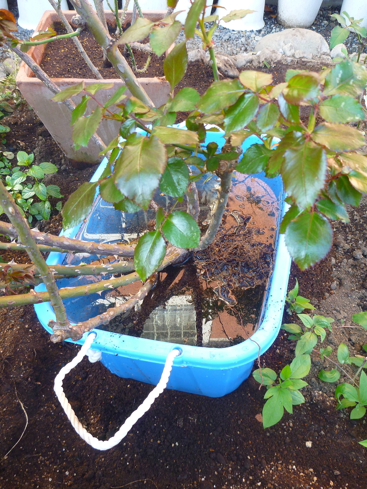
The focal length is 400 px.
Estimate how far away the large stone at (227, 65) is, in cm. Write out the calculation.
Edges: (219, 54), (231, 78)
Actual span ~ 9.3 cm
Apparent span = sqrt((231 - 219)**2 + (78 - 54)**2) = 27 px
Depth = focal length * actual span / apparent span = 400 * 9.3 / 27 = 137.8 cm
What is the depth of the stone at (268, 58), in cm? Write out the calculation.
Edges: (252, 57), (281, 57)
Actual span ~ 10.3 cm
Apparent span = 281 - 252 = 29 px
Depth = focal length * actual span / apparent span = 400 * 10.3 / 29 = 142.1 cm
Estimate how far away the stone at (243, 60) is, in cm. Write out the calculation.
Edges: (233, 58), (252, 52)
Actual span ~ 7.8 cm
Apparent span = sqrt((252 - 233)**2 + (58 - 52)**2) = 20 px
Depth = focal length * actual span / apparent span = 400 * 7.8 / 20 = 156.0 cm
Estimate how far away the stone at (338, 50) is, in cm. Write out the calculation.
Edges: (330, 51), (346, 51)
Actual span ~ 7.3 cm
Apparent span = 346 - 330 = 16 px
Depth = focal length * actual span / apparent span = 400 * 7.3 / 16 = 182.5 cm
